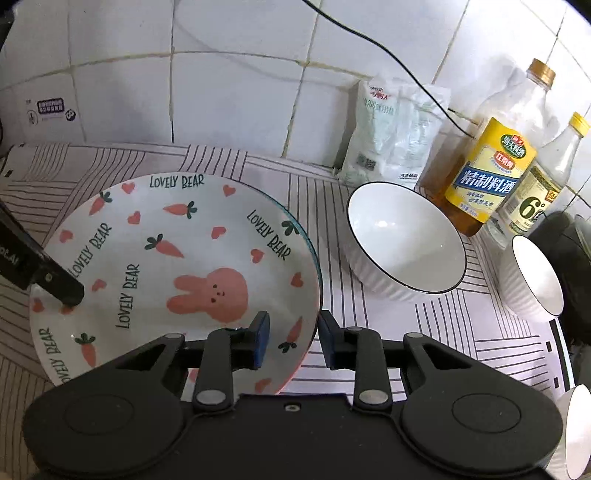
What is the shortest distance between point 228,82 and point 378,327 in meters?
0.292

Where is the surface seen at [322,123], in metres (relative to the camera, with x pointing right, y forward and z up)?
(0.035, 0.299, 0.159)

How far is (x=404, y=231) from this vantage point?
0.843 feet

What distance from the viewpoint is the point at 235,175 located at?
11.50 inches

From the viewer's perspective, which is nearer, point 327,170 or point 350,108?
point 350,108

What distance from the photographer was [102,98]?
0.801 feet

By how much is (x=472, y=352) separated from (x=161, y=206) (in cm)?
31.0

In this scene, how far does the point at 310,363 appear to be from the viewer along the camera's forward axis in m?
0.190

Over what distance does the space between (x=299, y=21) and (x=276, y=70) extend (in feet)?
0.203

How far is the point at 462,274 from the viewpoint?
0.195 m

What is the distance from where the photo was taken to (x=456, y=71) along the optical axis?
0.220 meters

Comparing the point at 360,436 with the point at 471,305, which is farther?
the point at 471,305

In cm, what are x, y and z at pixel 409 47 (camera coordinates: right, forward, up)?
(12.4, 21.0, 22.3)

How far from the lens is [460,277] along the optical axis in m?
0.193

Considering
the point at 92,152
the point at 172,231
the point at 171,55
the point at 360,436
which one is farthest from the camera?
the point at 92,152

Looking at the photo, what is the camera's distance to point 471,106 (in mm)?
254

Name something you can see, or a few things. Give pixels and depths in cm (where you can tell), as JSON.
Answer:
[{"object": "smaller white bowl", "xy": [536, 281]}, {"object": "clear bottle", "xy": [543, 192]}, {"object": "white bag", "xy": [392, 133], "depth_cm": 25.3}, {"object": "yellow-labelled bottle", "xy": [488, 174], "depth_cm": 25.1}]

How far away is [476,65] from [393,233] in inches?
9.30
